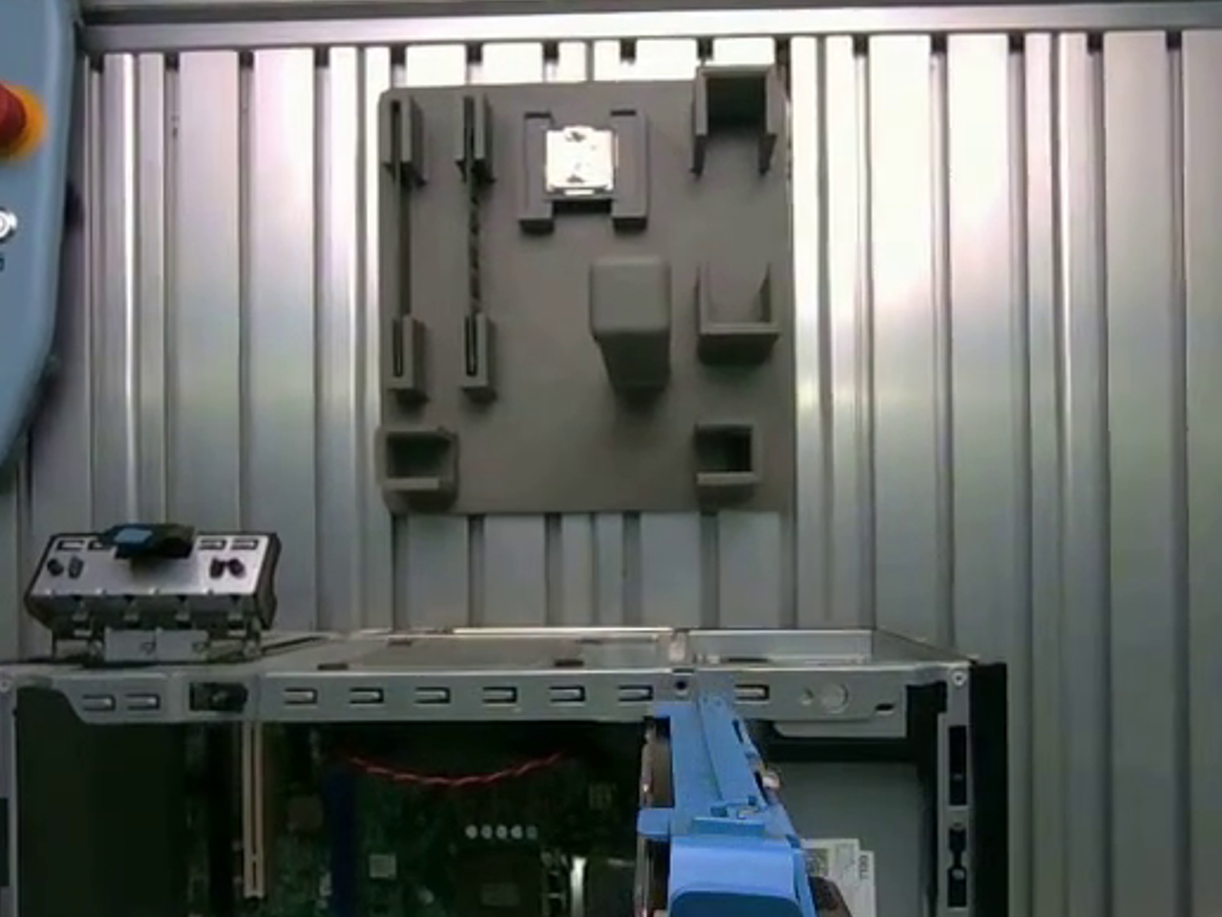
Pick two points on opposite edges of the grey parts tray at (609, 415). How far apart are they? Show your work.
Actual size: about 21.2 cm
Edge pixels: (581, 85), (585, 509)
Size in the image = sqrt((585 - 581)^2 + (509 - 85)^2) = 424 px
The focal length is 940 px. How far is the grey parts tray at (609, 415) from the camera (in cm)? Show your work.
Depth = focal length * actual size / size in the image = 940 * 21.2 / 424 = 47.0 cm
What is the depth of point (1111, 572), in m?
0.471
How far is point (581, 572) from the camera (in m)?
0.473
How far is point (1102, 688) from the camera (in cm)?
47.1
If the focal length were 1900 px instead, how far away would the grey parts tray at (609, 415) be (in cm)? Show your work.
Depth = focal length * actual size / size in the image = 1900 * 21.2 / 424 = 95.0 cm
